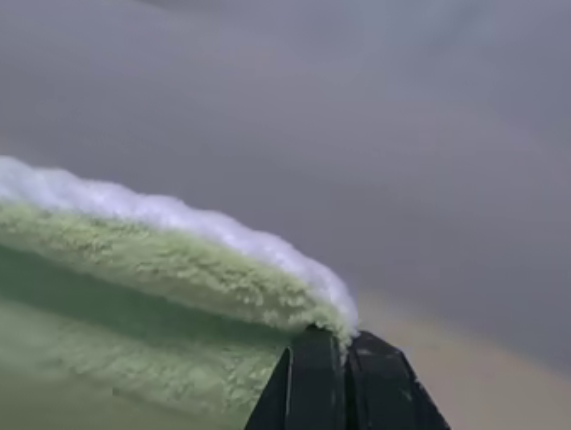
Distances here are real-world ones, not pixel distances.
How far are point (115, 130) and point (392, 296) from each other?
1.743ft

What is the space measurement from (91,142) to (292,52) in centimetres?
37.4

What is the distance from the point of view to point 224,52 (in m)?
1.05

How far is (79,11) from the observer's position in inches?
42.94

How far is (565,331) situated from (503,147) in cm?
30.8

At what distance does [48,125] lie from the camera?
1.15 m

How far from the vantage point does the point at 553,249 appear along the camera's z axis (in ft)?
3.34

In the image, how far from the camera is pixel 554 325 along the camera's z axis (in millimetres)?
1045

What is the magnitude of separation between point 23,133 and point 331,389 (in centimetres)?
117.3

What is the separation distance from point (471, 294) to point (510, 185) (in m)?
0.18

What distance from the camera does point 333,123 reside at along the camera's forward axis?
1042 millimetres

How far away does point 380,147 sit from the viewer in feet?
3.39

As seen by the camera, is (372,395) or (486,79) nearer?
(372,395)

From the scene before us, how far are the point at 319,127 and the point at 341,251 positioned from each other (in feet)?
0.66

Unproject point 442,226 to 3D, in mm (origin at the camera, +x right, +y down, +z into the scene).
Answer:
(240, 20, 1043)

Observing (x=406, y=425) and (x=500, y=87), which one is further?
(x=500, y=87)

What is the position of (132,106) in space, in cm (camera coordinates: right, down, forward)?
(-24.9, -17.3, 111.0)

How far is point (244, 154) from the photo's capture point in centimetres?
108.4

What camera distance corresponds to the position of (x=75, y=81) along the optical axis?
3.677ft

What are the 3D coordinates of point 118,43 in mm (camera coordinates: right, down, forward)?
(-264, -267, 1088)

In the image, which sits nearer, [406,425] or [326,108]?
[406,425]
